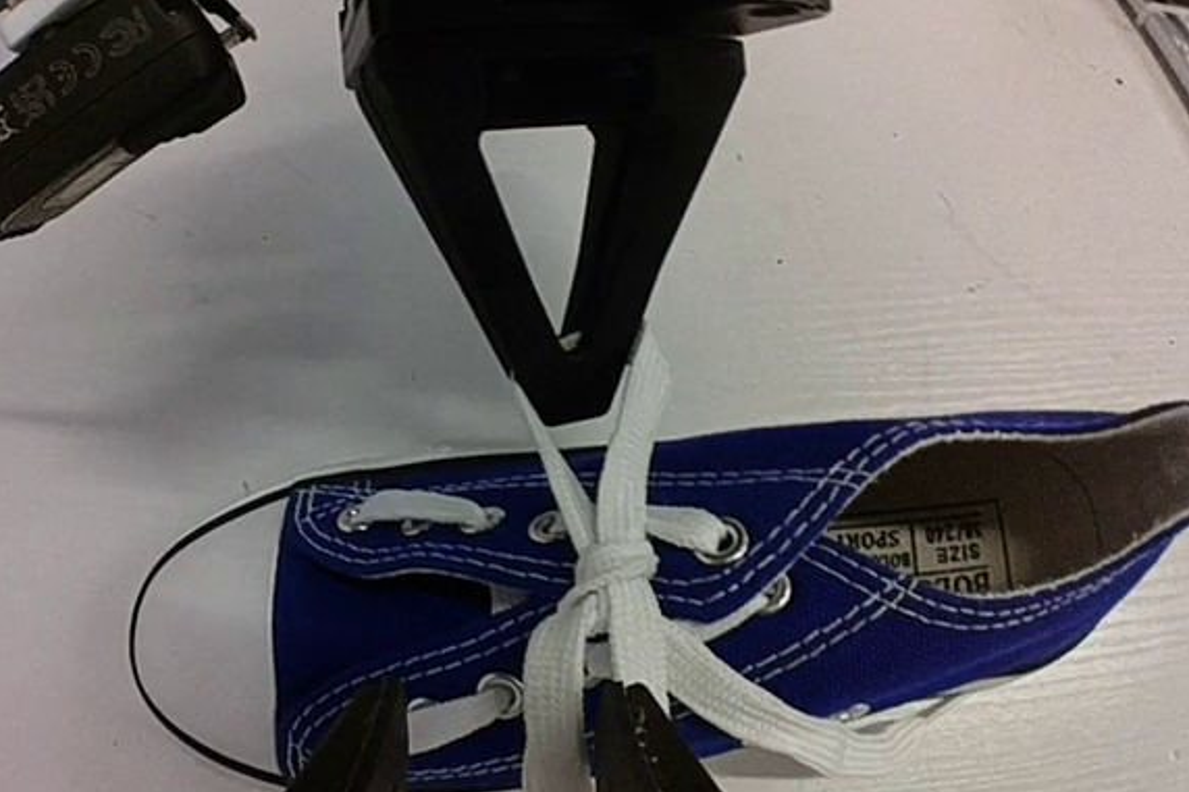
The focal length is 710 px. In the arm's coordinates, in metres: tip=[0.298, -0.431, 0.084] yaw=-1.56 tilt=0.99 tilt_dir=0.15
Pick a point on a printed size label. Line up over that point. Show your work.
Printed size label: at (950, 545)
Going straight down, the gripper lands at: (529, 711)
Error right in the picture: about 0.094 m
Error up in the picture: about 0.030 m
Picture right, in the arm's axes = (cos(yaw), sin(yaw)) = (cos(-1.56), sin(-1.56)) = (0.011, -1.000)
Picture up, in the arm's axes = (-sin(yaw), cos(yaw)) = (1.000, 0.011)
Move = error right * picture right + error up * picture up = 0.094 * (0.011, -1.000) + 0.030 * (1.000, 0.011) = (0.031, -0.094) m
Goal = tip + move = (0.298, -0.431) + (0.031, -0.094) = (0.329, -0.525) m
Length of the move = sqrt(0.031^2 + (-0.094)^2) = 0.099 m
Lined up before moving (within 0.02 m)? 0.099 >= 0.02, so no
